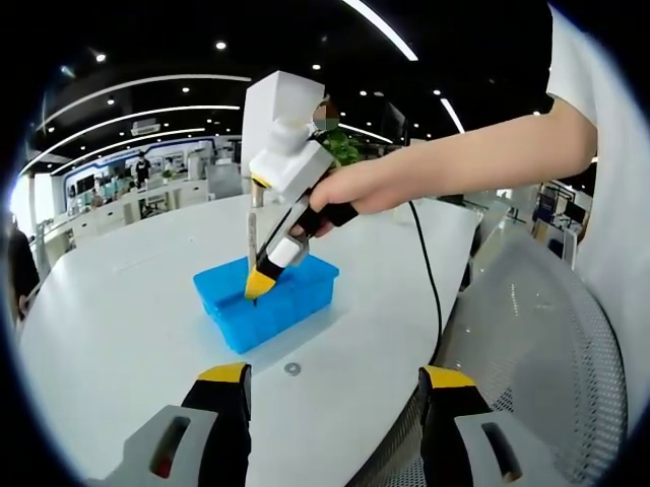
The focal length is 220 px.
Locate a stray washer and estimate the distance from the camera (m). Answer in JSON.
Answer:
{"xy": [291, 368], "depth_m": 0.200}

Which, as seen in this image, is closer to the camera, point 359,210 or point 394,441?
point 394,441

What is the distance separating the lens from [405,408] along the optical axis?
163 mm

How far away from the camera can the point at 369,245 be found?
0.524 m

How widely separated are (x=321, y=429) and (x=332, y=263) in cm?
31.4

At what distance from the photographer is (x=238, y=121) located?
376.5cm

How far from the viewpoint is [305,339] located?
0.791 feet

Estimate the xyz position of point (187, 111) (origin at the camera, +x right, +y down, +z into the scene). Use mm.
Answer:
(-3112, -3173, 2758)

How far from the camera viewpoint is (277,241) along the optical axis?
0.677 feet

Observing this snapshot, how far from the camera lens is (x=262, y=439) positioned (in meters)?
0.125

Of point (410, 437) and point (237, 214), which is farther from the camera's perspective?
point (237, 214)

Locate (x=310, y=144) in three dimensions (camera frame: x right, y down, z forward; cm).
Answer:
(-2.6, -11.3, 18.0)

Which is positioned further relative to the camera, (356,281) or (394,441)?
(356,281)

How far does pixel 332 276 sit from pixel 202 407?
23.2cm

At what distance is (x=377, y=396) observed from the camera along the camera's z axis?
0.177m

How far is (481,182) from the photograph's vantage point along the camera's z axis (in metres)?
0.158

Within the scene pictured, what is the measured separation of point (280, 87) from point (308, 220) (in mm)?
3061

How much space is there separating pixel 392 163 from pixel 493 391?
0.245 meters
